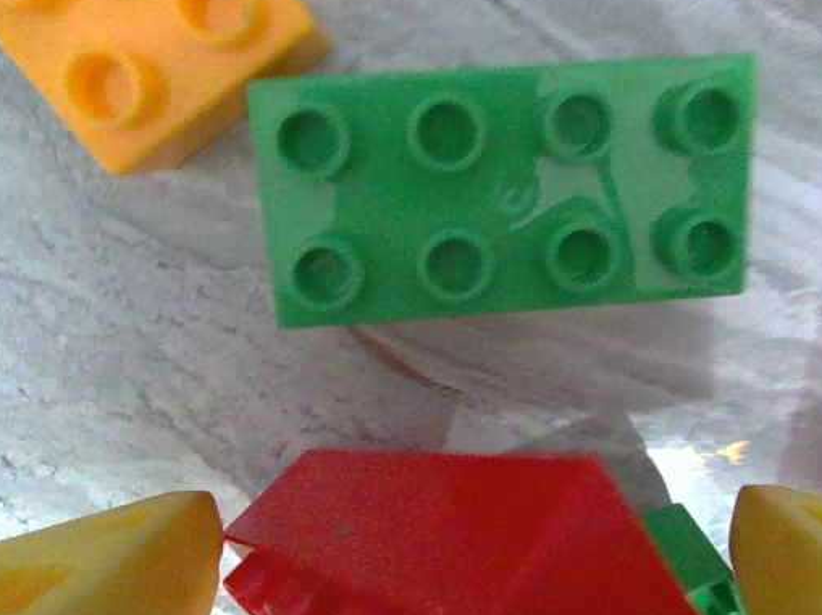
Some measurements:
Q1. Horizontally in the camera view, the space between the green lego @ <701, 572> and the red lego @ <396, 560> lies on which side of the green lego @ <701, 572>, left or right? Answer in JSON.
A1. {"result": "left"}

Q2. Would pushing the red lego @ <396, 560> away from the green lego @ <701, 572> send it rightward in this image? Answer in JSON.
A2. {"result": "no"}

